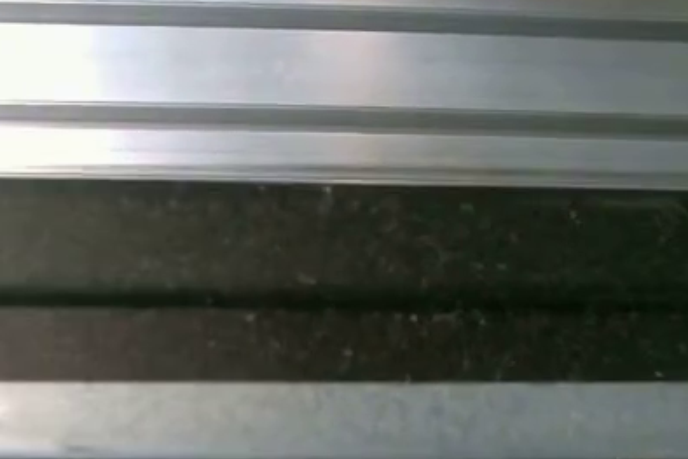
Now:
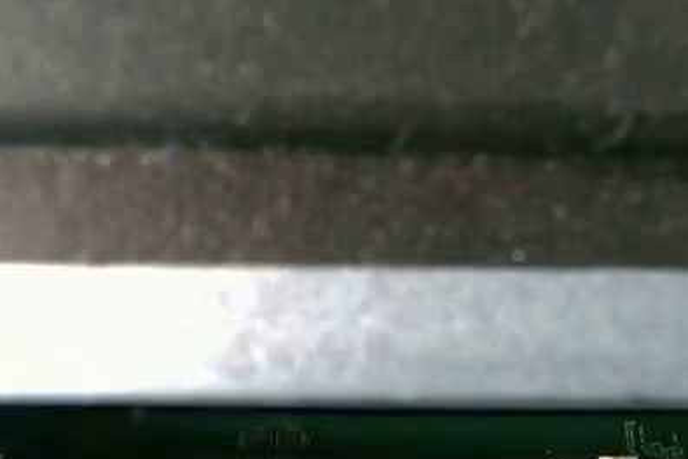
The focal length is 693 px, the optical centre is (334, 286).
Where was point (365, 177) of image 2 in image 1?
[568, 327]
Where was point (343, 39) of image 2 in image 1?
[556, 246]
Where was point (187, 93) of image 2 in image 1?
[467, 281]
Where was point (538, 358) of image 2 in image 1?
[672, 436]
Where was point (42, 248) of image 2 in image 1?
[382, 373]
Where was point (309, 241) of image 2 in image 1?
[537, 367]
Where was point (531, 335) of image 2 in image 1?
[667, 422]
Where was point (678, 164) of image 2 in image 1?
out of view
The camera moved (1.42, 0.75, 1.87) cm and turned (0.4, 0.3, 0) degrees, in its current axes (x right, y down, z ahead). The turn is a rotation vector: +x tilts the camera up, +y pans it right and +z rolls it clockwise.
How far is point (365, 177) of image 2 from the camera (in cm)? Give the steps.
In image 1: (568, 327)
Lens distortion: small
Corrected for the turn = (568, 327) rotated by (-0.4, -0.3, 0) degrees = (564, 332)
Disparity in x = 564 − 365 = 199 px
Pixels from centre = 564 − 334 = 230 px
Depth = (focal length × move right − pixels from centre × move ahead) / disparity = (693 × 1.42 − 230 × 1.87) / 199 = (984.06 − 430.1) / 199 = 553.96 / 199 = 2.8 cm
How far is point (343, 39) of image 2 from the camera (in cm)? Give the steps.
In image 1: (556, 246)
Lens distortion: small
Corrected for the turn = (556, 246) rotated by (-0.4, -0.3, 0) degrees = (552, 251)
Disparity in y = 251 − 39 = 212 px
Pixels from centre = 251 − 286 = -35 px
Depth = (focal length × move down − pixels from centre × move ahead) / disparity = (693 × 0.75 − (-35) × 1.87) / 212 = (519.75 − (-65.45)) / 212 = 585.2 / 212 = 2.8 cm
